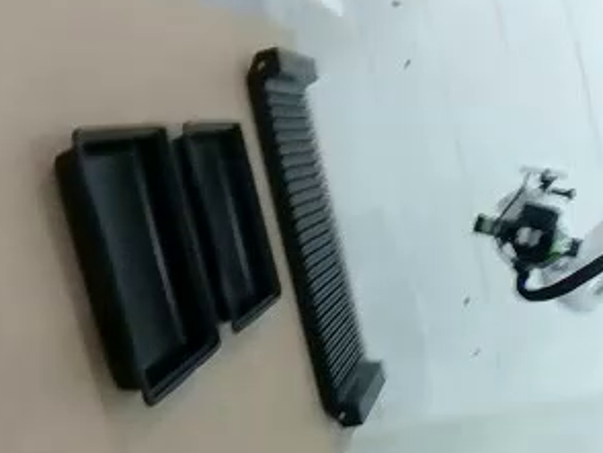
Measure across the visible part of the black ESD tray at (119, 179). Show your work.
True size ≈ 18.9 cm
Opposite edges: (105, 129), (173, 389)
Size in pixels = √((173 - 105)² + (389 - 129)²) = 269 px
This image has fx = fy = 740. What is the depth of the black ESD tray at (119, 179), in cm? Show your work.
Distance from the camera = focal length × true size / size in pixels = 740 × 18.9 / 269 = 52.0 cm
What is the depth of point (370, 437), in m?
2.18
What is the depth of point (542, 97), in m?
1.95
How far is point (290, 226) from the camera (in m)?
0.88
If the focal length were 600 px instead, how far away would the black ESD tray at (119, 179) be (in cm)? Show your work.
Distance from the camera = focal length × true size / size in pixels = 600 × 18.9 / 269 = 42.2 cm
